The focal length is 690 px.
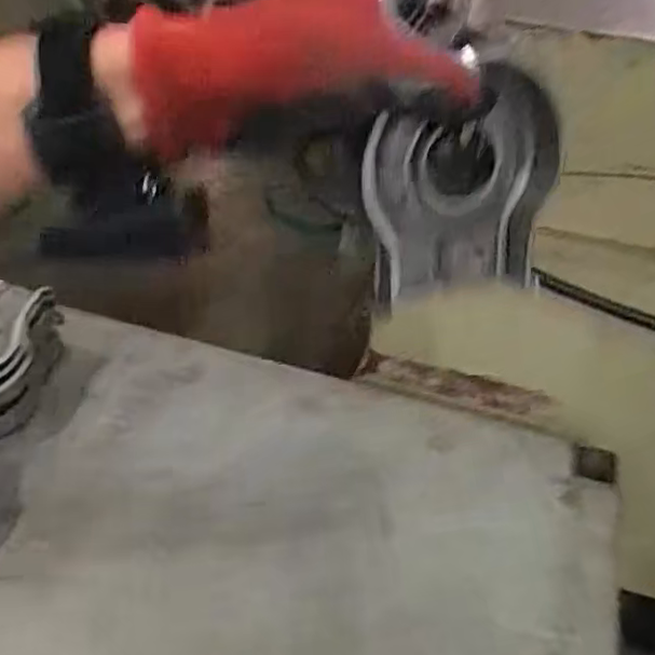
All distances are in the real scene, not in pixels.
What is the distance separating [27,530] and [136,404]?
0.152m

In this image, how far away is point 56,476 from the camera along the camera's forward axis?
0.622 metres

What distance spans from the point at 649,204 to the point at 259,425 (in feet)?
1.298

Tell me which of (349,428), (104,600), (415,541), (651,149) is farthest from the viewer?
(349,428)

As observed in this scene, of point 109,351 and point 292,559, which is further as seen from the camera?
point 109,351

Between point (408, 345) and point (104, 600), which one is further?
point (408, 345)

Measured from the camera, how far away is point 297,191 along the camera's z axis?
547mm

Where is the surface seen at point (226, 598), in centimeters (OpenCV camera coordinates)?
(-7.9, 21.0, 54.6)

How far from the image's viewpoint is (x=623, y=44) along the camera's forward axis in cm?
43.2

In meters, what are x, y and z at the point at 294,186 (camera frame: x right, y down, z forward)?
(-0.027, -0.113, 0.542)

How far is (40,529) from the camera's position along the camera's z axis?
58.1 centimetres

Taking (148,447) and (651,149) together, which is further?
(148,447)

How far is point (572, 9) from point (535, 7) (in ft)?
0.136

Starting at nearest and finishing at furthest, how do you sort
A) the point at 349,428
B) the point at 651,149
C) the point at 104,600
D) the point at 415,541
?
the point at 651,149 < the point at 104,600 < the point at 415,541 < the point at 349,428

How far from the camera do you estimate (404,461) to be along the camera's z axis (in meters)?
0.645

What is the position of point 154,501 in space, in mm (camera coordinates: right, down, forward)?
(-150, 150, 608)

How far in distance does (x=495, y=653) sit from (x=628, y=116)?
39.9 cm

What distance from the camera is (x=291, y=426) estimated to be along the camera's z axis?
2.200 feet

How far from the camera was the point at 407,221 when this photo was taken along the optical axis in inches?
13.35

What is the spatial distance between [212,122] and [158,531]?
0.358m

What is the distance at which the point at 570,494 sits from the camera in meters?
0.614

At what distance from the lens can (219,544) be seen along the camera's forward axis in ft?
1.913

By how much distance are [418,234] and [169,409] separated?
41.1cm
